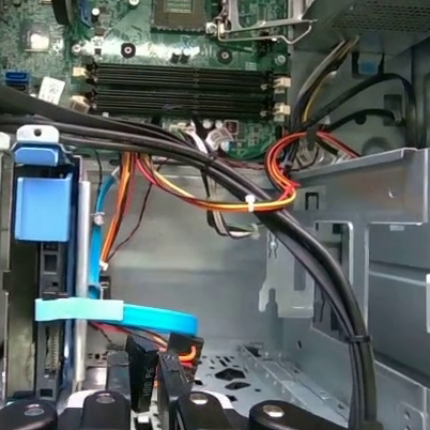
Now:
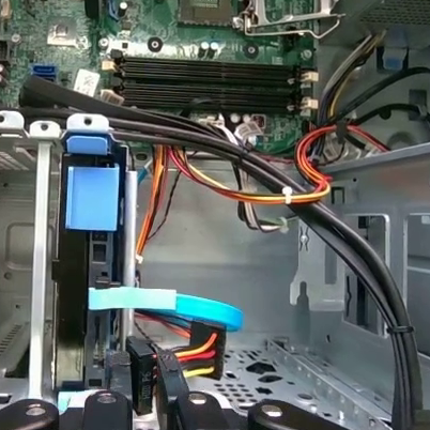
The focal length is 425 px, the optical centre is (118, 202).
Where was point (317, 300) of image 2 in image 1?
[286, 306]
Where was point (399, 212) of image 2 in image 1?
[361, 220]
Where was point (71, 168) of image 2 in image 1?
[20, 179]
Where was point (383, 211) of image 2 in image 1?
[347, 218]
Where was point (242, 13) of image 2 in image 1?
[215, 18]
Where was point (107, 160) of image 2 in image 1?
[61, 171]
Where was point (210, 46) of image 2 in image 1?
[183, 52]
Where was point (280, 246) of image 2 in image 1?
[255, 252]
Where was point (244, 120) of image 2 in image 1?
[216, 126]
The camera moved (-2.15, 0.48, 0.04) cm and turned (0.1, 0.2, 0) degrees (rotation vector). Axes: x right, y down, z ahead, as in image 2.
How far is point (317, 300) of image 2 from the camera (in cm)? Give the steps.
In image 1: (286, 306)
Lens distortion: small
Corrected for the turn = (286, 306) rotated by (-0.1, -0.2, 0) degrees = (284, 307)
Disparity in x = 284 − 317 = -33 px
Pixels from centre = 284 − 118 = 166 px
Depth = (focal length × move right − pixels from centre × move ahead) / disparity = (425 × (-2.15) − 166 × 0.04) / (-33) = (-913.75 − 6.64) / (-33) = -920.39 / (-33) = 27.9 cm
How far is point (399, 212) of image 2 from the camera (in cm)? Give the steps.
In image 1: (361, 220)
Lens distortion: small
Corrected for the turn = (361, 220) rotated by (-0.1, -0.2, 0) degrees = (359, 221)
Disparity in x = 359 − 399 = -40 px
Pixels from centre = 359 − 118 = 241 px
Depth = (focal length × move right − pixels from centre × move ahead) / disparity = (425 × (-2.15) − 241 × 0.04) / (-40) = (-913.75 − 9.64) / (-40) = -923.39 / (-40) = 23.1 cm
